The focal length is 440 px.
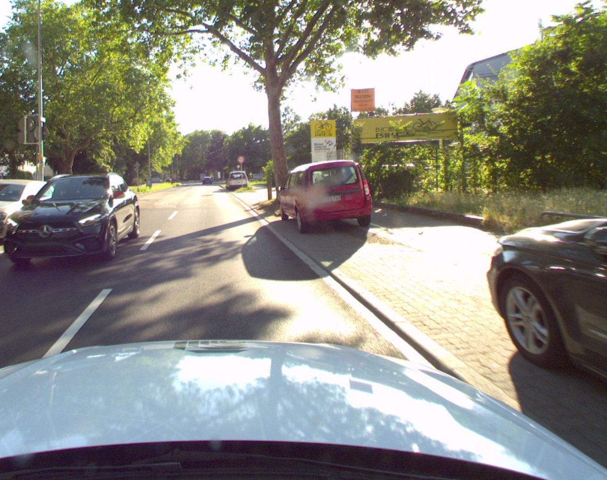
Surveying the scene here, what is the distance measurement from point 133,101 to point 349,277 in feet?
119

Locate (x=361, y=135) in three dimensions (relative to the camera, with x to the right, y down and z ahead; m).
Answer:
(2.26, -4.38, 19.17)

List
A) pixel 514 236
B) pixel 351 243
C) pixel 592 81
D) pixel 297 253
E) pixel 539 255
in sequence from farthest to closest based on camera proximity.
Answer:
pixel 592 81
pixel 351 243
pixel 297 253
pixel 514 236
pixel 539 255

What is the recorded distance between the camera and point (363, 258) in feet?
25.2

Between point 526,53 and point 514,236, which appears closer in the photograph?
point 514,236

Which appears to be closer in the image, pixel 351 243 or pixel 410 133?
pixel 351 243

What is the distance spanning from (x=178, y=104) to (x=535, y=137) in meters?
34.2

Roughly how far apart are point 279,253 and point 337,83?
55.2ft

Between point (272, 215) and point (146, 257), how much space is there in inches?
296

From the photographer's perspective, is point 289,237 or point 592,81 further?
point 592,81

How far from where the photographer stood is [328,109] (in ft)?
224

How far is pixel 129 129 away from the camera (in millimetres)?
44056

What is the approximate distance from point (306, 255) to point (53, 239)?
14.7 ft

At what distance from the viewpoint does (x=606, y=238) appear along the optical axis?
2.90 m

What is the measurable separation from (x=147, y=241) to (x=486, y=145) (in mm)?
13320

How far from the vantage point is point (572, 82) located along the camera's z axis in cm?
1651

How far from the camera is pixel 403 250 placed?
8.06m

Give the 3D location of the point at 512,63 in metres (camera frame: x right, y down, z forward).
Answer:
(7.49, -6.57, 17.78)

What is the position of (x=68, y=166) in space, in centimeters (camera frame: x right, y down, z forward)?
(-2425, -717, 4110)

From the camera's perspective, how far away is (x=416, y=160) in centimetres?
1796

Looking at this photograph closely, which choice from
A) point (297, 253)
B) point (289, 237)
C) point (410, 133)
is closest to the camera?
point (297, 253)

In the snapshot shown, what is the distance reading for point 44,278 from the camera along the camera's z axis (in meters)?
6.21

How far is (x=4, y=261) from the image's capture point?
728 centimetres
